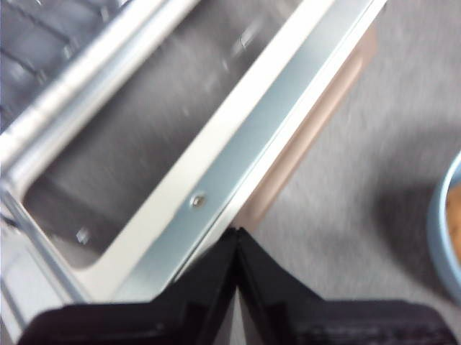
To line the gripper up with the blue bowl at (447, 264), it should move 12cm right and 4cm down.
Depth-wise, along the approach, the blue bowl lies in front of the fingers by 5cm.
